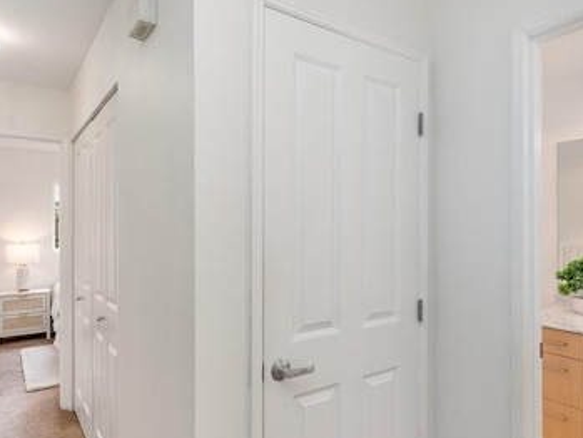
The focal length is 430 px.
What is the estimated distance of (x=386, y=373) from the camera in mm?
1652

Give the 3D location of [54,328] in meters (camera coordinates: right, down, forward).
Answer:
(-2.93, 1.39, 5.69)

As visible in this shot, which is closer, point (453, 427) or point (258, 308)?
point (258, 308)

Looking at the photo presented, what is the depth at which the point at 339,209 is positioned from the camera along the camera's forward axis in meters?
1.55

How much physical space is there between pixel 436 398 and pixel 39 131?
10.9 ft

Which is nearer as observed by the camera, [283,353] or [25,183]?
[283,353]

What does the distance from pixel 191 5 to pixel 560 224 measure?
275 cm

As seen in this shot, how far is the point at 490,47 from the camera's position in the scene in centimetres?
162

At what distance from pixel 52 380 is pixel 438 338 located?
3781 millimetres

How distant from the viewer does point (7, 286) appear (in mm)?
5915

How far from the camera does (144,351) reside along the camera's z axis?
165 centimetres

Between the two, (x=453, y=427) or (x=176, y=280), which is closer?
(x=176, y=280)

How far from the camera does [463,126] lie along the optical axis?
1.70m

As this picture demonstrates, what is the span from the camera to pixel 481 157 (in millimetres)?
1626

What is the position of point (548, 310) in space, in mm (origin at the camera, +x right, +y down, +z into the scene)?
(1759, 622, 2730)

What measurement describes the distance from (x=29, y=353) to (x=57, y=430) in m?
2.28

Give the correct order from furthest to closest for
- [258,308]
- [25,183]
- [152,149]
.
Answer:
[25,183] → [152,149] → [258,308]

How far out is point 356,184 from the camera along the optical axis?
1.59 m

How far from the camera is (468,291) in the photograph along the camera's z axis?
5.43ft

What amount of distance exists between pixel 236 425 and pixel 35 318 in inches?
214

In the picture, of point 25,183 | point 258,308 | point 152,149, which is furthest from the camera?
point 25,183

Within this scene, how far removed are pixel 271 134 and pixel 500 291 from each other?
3.35ft

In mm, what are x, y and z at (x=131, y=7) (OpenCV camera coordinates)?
(-561, -755, 1632)
